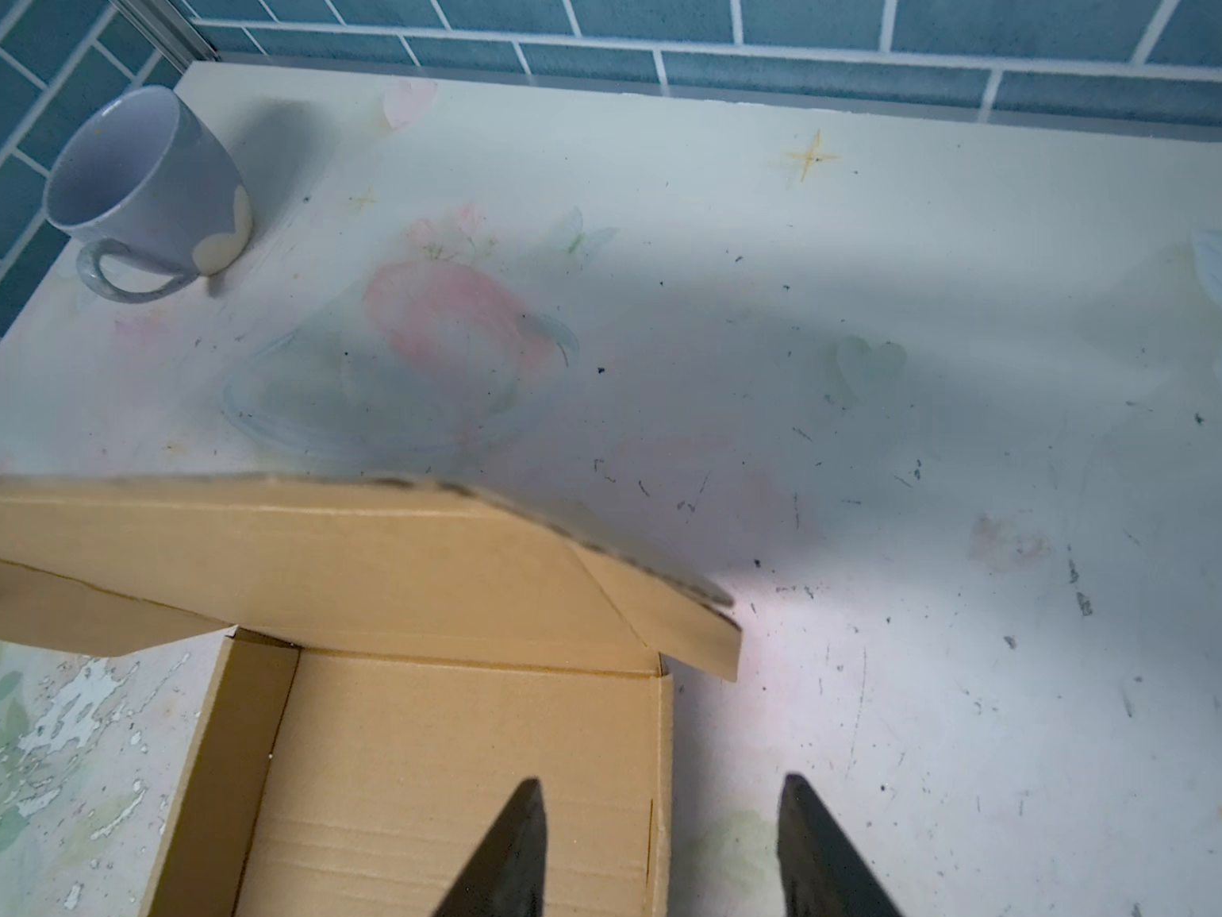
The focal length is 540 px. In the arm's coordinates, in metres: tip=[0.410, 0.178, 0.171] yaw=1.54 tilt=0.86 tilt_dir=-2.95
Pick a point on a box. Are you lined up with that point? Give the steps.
Box: at (351, 776)
Where the gripper would land if lowered vertically: (736, 753)
Offset right in the picture ~ -0.188 m
Offset up in the picture ~ -0.010 m
Picture right, in the arm's axes = (cos(yaw), sin(yaw)) = (cos(1.54), sin(1.54)) = (0.031, 1.000)
Picture up, in the arm's axes = (-sin(yaw), cos(yaw)) = (-1.000, 0.031)
Move = offset right * picture right + offset up * picture up = -0.188 * (0.031, 1.000) + (-0.010) * (-1.000, 0.031) = (0.004, -0.188) m
New position = tip + move = (0.410, 0.178) + (0.004, -0.188) = (0.414, -0.010) m
Length of the move = sqrt(0.004**2 + (-0.188)**2) = 0.188 m
Lined up (within 0.02 m)? 0.188 >= 0.02, so no
